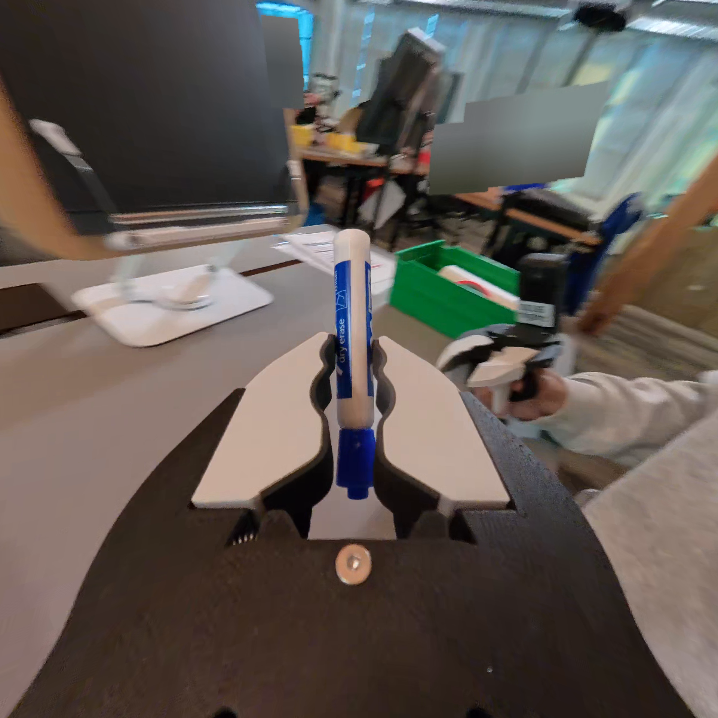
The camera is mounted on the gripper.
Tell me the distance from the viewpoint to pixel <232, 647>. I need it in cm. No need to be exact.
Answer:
Approx. 4 cm.
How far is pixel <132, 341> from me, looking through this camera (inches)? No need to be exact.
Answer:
Approx. 15 in.
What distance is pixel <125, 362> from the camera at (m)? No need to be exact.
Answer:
Approx. 0.35 m.
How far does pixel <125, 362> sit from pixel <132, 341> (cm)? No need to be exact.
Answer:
Approx. 3 cm.
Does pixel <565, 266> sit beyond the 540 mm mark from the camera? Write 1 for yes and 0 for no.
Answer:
0
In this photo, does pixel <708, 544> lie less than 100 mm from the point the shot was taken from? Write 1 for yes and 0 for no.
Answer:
0
